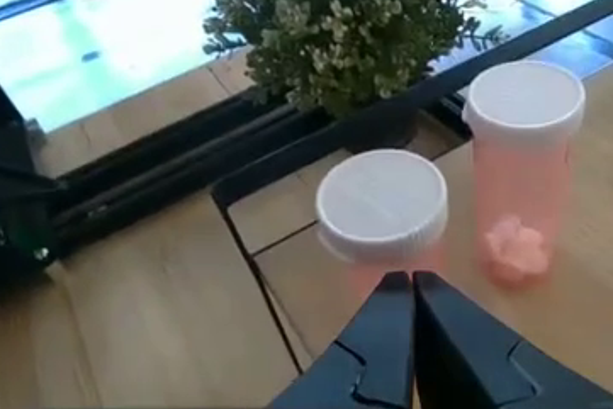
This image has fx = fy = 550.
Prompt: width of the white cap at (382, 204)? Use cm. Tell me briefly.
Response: About 2.6 cm across.

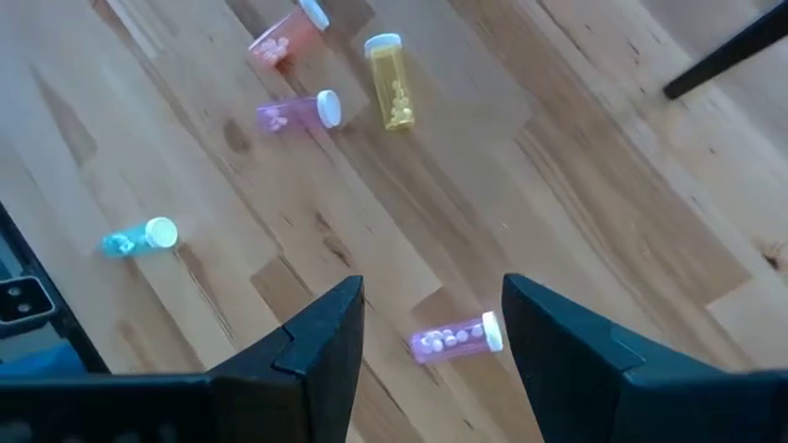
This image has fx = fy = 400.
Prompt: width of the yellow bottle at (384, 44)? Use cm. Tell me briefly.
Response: About 2.3 cm across.

